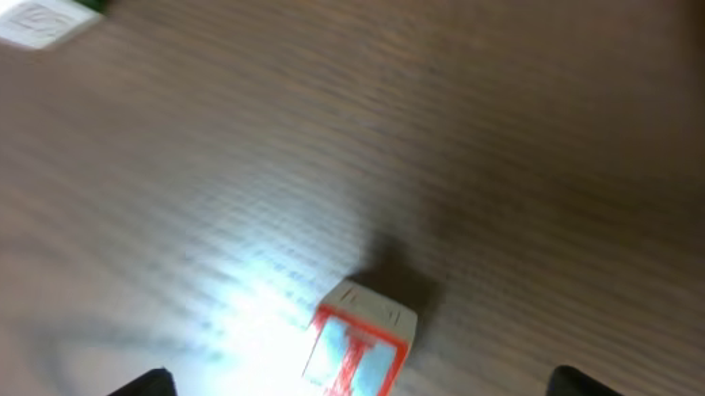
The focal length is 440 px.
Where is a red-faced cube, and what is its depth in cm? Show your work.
Position in the image: (364, 324)
Opposite edges: (316, 333), (398, 372)
Apparent span = sqrt((398 - 316)^2 + (372 - 333)^2) = 91 px
Actual span ≈ 2.6 cm
Distance = focal length * actual span / apparent span = 440 * 2.6 / 91 = 12.6 cm
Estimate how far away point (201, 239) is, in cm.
16.7
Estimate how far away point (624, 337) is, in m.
0.141
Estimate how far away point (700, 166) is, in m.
0.131
